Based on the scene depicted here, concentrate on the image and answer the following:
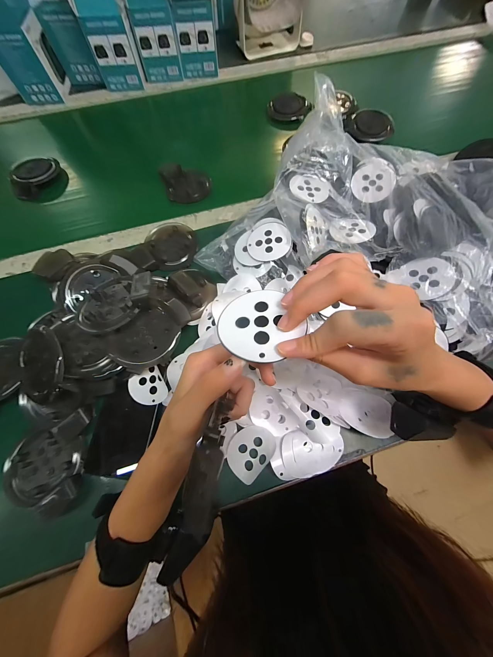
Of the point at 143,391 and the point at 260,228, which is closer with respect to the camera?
the point at 143,391

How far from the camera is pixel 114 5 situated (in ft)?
1.39

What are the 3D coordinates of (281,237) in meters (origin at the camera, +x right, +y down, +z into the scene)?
(0.049, -0.126, 0.315)

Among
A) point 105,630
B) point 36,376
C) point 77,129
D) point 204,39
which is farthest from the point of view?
point 77,129

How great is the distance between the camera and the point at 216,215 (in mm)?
403

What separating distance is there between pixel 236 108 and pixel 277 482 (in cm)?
90.5

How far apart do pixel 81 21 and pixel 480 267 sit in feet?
2.65

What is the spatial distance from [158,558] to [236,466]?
10.1 centimetres

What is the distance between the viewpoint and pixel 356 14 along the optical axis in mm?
655

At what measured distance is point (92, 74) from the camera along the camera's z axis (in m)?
0.53

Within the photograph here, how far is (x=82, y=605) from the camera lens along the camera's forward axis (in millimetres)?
190

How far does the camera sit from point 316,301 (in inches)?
5.25

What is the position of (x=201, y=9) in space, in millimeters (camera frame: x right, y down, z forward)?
(-91, -644, 457)

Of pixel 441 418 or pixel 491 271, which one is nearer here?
pixel 441 418

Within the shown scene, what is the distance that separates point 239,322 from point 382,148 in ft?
1.38

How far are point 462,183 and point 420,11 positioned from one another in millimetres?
941

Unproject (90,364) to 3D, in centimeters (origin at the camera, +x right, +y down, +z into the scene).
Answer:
(-19.1, 4.4, 27.7)

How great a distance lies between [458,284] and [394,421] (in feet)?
0.63

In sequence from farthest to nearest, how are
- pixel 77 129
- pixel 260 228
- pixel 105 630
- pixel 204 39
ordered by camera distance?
pixel 77 129 > pixel 204 39 > pixel 260 228 > pixel 105 630

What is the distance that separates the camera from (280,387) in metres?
0.28

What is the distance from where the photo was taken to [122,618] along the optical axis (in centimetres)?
20.8

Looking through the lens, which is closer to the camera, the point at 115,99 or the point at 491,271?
the point at 491,271

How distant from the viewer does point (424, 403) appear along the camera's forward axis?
22.8 cm
